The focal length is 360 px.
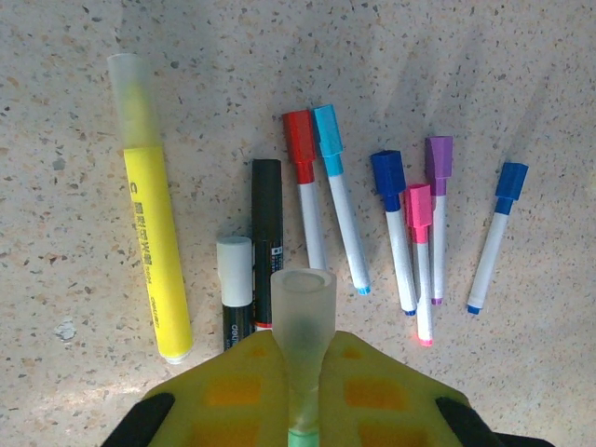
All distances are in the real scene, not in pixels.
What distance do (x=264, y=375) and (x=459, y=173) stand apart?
0.207 m

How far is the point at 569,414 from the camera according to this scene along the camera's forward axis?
1.140 ft

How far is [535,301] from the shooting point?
29.3 centimetres

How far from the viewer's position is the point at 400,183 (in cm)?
20.0

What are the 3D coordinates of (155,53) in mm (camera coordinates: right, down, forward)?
(-60, -71, 151)

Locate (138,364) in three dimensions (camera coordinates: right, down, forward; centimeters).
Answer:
(-7.6, 6.7, 17.1)

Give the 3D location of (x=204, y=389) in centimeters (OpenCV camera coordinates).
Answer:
(-1.7, 3.0, 6.5)

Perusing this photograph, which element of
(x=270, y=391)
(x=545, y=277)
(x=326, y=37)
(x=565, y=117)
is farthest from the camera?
(x=545, y=277)

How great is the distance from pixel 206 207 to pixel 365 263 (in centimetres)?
9.4

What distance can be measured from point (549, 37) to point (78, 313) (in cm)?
32.7

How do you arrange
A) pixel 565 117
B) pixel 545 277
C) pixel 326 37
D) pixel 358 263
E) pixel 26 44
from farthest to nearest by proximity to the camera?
pixel 545 277 > pixel 565 117 > pixel 358 263 > pixel 326 37 > pixel 26 44

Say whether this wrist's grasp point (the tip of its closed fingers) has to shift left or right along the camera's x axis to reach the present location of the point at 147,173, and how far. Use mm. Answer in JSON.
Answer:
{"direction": "left", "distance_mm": 62}

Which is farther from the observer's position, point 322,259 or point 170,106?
point 322,259

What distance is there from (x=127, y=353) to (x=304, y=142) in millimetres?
129

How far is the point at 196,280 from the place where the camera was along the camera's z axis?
0.176 m

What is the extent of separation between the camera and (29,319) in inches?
5.89

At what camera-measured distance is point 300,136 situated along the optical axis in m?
0.172

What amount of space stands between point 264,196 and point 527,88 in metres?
0.205

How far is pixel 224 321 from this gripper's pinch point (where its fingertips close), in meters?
0.091

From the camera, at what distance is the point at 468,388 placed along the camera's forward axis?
10.92 inches

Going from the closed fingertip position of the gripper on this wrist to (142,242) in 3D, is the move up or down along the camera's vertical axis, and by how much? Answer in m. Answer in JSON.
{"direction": "up", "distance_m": 0.026}

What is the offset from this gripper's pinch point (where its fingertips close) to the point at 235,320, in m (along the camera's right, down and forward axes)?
(-0.031, 0.013, 0.081)

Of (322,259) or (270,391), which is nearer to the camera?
(270,391)

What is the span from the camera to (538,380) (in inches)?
12.43

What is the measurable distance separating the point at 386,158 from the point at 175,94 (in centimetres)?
10.9

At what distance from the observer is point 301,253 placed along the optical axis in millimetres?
197

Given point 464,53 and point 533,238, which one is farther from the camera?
point 533,238
